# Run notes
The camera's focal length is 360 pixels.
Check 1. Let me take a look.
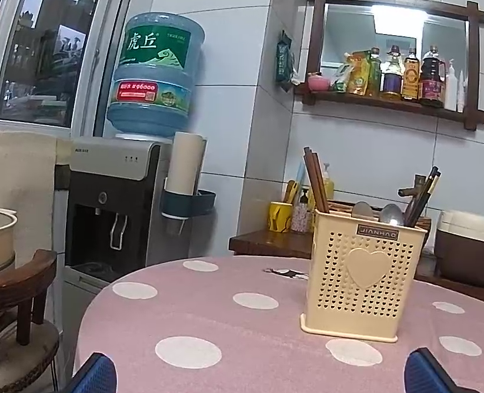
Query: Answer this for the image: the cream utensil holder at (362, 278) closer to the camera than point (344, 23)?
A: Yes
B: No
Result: A
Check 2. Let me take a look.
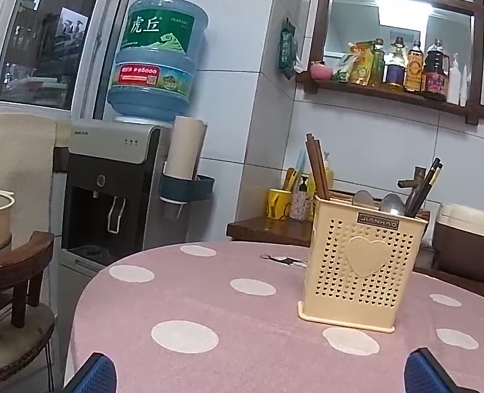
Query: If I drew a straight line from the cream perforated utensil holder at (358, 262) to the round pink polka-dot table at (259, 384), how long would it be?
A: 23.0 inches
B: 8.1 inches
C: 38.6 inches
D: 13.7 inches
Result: B
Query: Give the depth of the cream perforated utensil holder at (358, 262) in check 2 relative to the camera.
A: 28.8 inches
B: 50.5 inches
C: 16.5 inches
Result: C
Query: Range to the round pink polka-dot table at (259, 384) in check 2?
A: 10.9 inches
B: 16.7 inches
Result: A
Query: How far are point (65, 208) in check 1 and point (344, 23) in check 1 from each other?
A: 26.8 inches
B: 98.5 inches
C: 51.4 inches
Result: C
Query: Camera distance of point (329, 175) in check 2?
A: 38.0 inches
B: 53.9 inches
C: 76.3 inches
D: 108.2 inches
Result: B
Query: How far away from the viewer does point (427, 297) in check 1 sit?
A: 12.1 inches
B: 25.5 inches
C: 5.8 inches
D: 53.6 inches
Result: B
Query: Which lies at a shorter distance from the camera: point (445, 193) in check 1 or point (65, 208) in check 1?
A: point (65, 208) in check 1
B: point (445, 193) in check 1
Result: A
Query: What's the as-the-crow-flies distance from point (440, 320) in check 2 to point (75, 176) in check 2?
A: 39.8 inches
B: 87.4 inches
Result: A
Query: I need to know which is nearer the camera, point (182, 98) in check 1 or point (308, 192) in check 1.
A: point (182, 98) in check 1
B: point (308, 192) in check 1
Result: A
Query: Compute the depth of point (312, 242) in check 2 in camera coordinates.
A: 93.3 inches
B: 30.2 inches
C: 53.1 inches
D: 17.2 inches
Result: D
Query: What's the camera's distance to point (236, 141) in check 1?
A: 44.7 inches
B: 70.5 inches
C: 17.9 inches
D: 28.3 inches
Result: A
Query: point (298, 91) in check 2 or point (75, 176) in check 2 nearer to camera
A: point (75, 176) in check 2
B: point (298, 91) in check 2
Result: A
